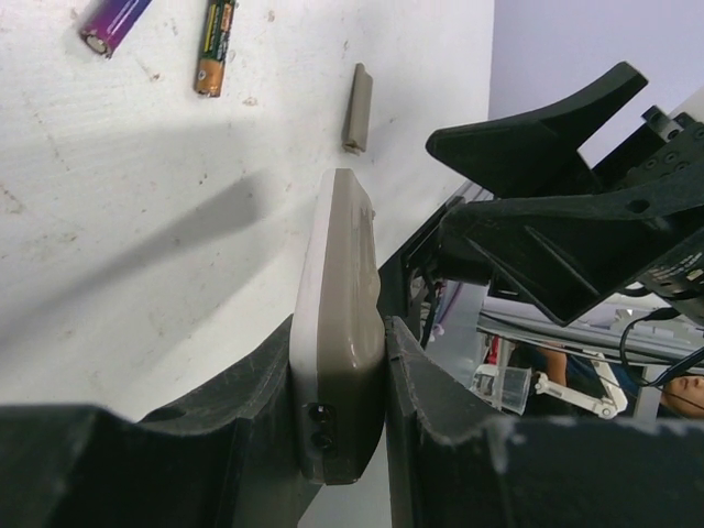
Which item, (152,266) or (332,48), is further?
(332,48)

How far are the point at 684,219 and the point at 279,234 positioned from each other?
7.76 inches

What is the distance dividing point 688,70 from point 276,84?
0.61 m

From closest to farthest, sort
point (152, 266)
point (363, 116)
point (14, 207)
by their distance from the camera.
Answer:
point (14, 207) → point (152, 266) → point (363, 116)

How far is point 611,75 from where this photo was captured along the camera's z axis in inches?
10.33

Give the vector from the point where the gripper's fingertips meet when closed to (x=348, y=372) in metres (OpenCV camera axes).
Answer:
(0.000, 0.004, -0.049)

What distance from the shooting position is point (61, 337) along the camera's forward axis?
0.17 m

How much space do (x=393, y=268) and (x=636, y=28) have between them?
48.4 centimetres

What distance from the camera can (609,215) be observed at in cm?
19.5

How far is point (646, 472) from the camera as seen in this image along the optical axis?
0.03 meters

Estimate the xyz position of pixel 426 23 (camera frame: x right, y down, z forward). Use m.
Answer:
(0.065, -0.210, 0.415)

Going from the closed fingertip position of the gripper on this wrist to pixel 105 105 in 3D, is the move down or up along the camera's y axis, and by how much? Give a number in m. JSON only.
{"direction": "up", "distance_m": 0.074}

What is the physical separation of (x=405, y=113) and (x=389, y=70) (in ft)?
0.16

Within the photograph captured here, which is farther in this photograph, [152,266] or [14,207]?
[152,266]

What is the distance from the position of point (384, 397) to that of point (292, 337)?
1.19 inches

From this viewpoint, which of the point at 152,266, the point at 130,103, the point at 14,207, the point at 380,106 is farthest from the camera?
the point at 380,106

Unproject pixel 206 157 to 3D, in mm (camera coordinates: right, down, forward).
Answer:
(-65, -47, 215)

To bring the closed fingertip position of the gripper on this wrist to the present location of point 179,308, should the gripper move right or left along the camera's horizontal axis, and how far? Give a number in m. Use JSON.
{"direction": "left", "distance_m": 0.076}

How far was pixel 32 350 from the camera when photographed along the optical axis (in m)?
0.16

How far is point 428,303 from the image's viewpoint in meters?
0.53

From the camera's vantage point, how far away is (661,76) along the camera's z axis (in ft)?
2.01

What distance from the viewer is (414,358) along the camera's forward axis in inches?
4.09

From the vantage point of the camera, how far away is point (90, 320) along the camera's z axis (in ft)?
0.58

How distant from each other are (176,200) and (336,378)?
13.5cm

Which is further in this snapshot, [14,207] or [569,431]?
[14,207]

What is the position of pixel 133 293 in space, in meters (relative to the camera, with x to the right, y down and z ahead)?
(-0.087, 0.012, 0.191)

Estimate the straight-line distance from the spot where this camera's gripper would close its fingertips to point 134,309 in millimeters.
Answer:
97
